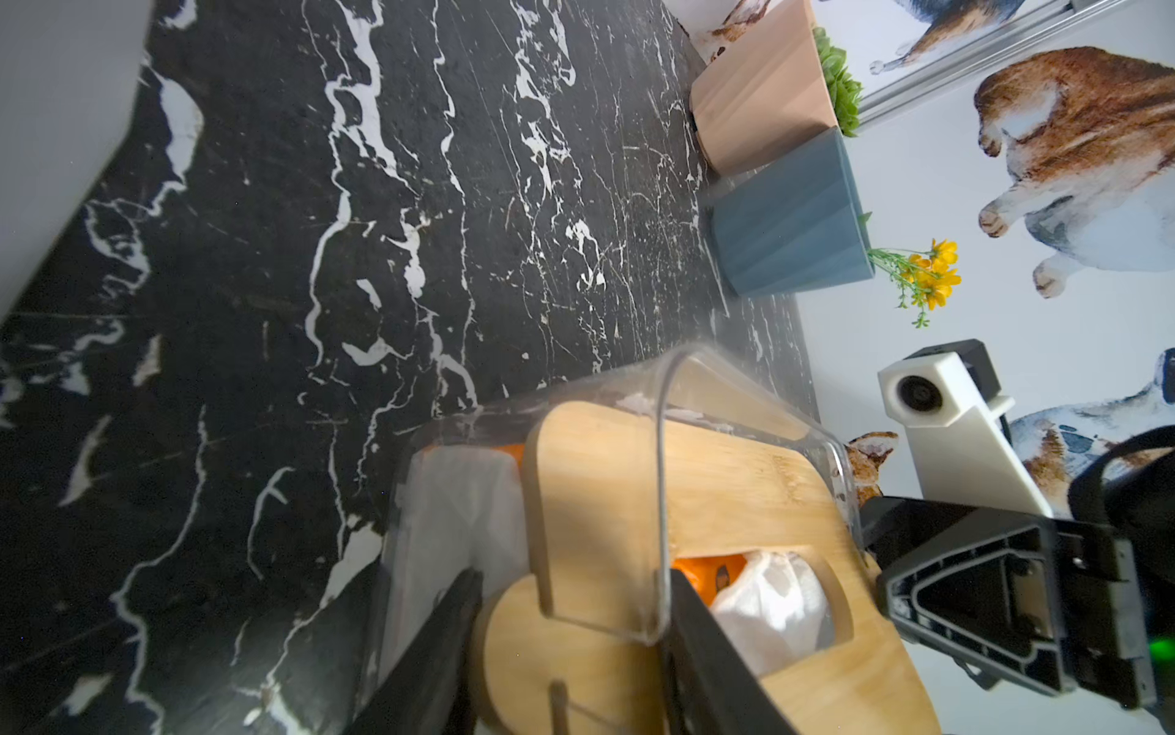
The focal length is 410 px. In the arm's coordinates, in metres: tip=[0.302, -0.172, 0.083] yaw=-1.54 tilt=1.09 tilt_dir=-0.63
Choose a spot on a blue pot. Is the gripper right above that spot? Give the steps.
Blue pot: pixel (789, 233)
Where the gripper would land: (575, 591)
Gap right in the image ≈ 0.288 m
Gap up in the image ≈ 0.230 m
Image right, in the arm's axes = (cos(yaw), sin(yaw)) = (cos(-1.54), sin(-1.54)) = (0.031, -1.000)
Image up, in the arm's axes = (-sin(yaw), cos(yaw)) = (1.000, 0.031)
Move = gap right × image right + gap up × image up = 0.288 × (0.031, -1.000) + 0.230 × (1.000, 0.031) = (0.239, -0.281) m
Goal = tip + move = (0.302, -0.172) + (0.239, -0.281) = (0.541, -0.453) m
Distance to move = √(0.239² + (-0.281)²) = 0.369 m
Lined up (within 0.02 m)? 0.369 ≥ 0.02, so no
